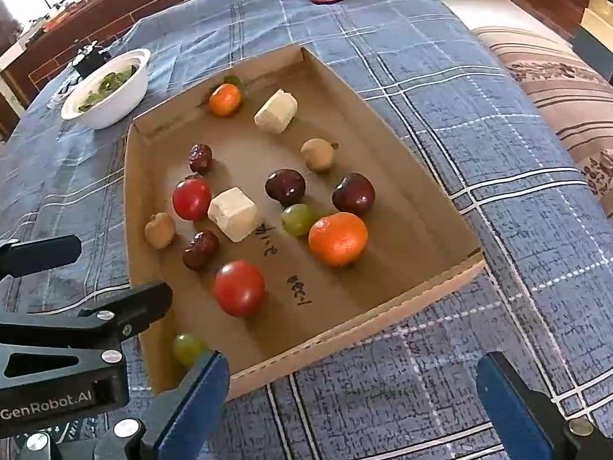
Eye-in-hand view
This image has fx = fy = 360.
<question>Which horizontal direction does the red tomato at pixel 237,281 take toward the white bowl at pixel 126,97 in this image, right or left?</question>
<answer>left</answer>
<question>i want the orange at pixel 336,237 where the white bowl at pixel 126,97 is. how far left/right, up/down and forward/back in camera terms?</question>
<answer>left: 279 mm, up: 194 mm, forward: 143 mm</answer>
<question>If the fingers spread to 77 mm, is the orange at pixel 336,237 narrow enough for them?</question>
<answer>yes</answer>
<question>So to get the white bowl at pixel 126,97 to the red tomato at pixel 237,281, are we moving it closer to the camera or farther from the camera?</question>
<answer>closer</answer>
